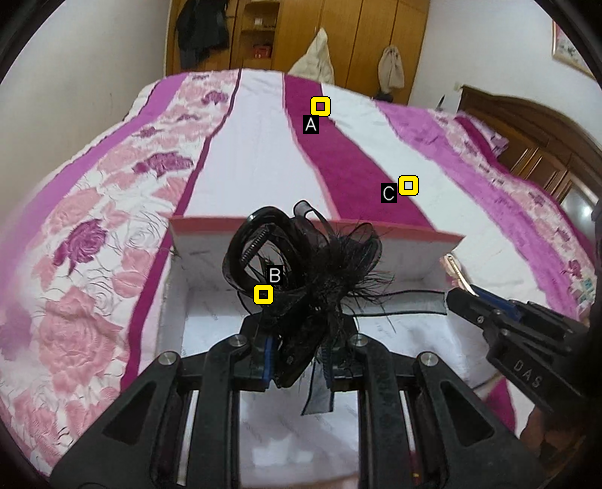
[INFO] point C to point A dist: 60.2 centimeters
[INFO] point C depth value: 44.5 centimeters
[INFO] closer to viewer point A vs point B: point B
